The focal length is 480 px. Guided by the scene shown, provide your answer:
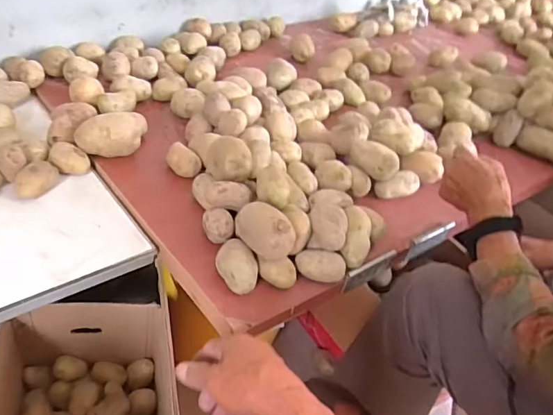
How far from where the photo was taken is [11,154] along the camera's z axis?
2.268 ft

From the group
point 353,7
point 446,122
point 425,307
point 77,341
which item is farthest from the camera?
point 353,7

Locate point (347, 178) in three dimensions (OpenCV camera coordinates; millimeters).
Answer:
(103, -44, 822)

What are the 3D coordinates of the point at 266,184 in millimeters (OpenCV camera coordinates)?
(-21, -31, 709)

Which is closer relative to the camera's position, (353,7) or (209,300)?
(209,300)

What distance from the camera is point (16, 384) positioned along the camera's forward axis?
751 millimetres

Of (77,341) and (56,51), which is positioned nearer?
(77,341)

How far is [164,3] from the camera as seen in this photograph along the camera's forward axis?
3.638 feet

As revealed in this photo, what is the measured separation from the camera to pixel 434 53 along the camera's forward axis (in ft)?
4.568

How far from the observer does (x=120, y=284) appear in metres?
1.075

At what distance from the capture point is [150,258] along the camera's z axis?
26.96 inches

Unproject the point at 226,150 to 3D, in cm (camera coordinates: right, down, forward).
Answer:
(-8.0, -8.3, 72.8)

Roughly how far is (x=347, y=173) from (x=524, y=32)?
1.006 meters

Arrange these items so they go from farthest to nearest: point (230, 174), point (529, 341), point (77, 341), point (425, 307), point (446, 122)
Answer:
point (446, 122) → point (77, 341) → point (230, 174) → point (425, 307) → point (529, 341)

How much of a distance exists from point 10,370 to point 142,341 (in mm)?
240

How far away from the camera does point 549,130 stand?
3.630 feet

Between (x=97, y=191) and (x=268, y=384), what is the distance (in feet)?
1.604

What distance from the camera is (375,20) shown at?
1.434 metres

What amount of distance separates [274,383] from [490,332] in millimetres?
346

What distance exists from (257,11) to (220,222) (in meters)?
0.852

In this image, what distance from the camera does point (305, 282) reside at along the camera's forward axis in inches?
27.51

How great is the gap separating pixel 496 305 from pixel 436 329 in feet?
0.237

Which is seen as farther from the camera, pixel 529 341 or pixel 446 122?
pixel 446 122
